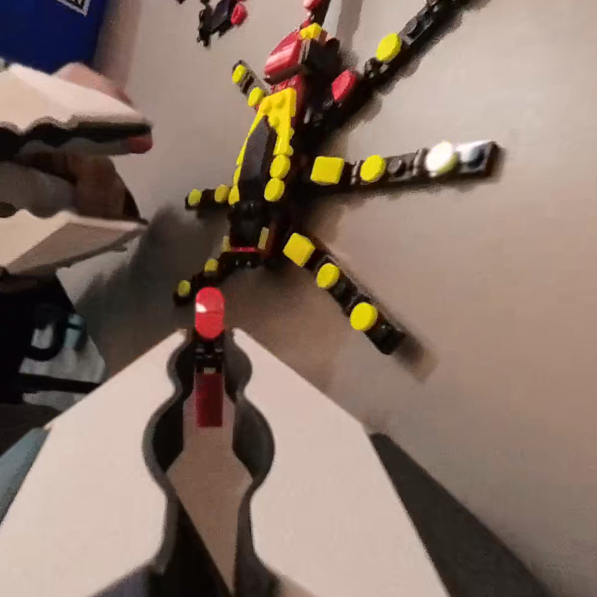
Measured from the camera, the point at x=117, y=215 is 10.7 inches away.
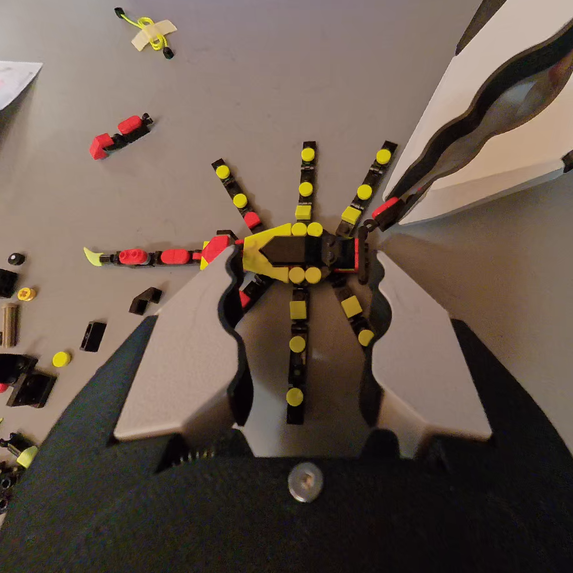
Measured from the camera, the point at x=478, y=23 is 4.3 inches away.
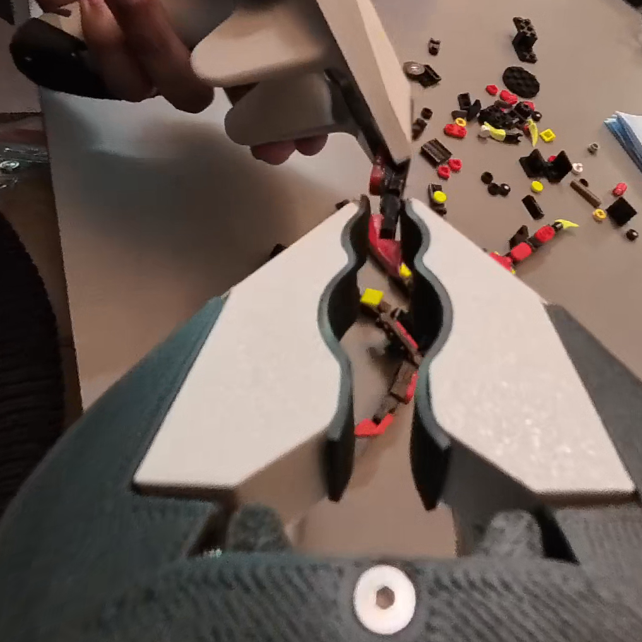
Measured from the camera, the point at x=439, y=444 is 2.8 inches away.
